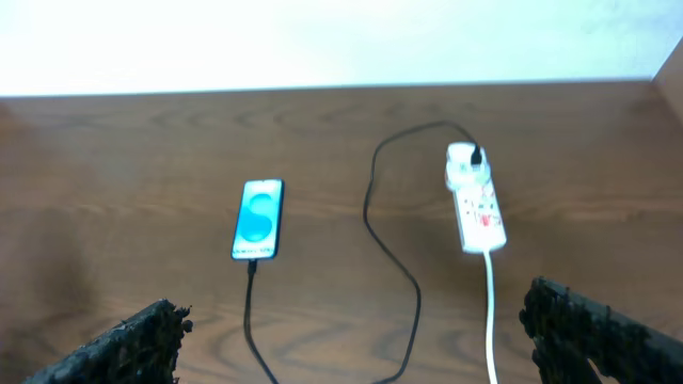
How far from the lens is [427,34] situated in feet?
2.233

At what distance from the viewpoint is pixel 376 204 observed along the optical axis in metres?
0.609

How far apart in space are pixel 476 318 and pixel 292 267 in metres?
0.282

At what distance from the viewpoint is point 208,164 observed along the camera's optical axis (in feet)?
2.262

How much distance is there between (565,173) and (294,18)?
1.915 feet

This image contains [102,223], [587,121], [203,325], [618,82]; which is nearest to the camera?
[203,325]

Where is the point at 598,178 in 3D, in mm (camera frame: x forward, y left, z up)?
(605, -458, 22)

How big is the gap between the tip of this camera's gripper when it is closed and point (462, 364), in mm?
444

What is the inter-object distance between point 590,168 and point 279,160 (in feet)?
1.884

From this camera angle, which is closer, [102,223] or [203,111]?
[102,223]

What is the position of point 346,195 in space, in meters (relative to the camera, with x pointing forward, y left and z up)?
(0.623, -0.014, -0.008)

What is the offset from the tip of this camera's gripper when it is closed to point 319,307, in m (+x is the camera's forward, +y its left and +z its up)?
(0.418, 0.028, -0.138)

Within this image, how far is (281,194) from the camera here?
628 mm

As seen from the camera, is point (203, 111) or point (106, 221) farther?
point (203, 111)

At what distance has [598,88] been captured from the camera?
732mm

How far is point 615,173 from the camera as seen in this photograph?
609 mm

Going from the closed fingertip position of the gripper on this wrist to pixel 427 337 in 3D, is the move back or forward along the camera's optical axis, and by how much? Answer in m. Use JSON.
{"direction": "forward", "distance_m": 0.385}

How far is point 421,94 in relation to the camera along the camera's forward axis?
76.1 cm

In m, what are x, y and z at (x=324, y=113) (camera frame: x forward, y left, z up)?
(0.747, 0.029, 0.167)

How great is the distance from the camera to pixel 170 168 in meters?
0.692

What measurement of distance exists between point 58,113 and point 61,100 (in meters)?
0.048

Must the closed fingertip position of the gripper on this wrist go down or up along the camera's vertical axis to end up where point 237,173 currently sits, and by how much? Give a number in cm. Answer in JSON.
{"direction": "up", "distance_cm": 6.9}

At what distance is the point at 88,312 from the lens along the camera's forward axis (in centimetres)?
53.5

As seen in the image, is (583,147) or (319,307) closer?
(319,307)

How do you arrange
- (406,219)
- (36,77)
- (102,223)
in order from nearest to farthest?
(406,219)
(102,223)
(36,77)

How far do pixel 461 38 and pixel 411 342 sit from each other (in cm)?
56.8

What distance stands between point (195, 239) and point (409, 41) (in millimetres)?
555
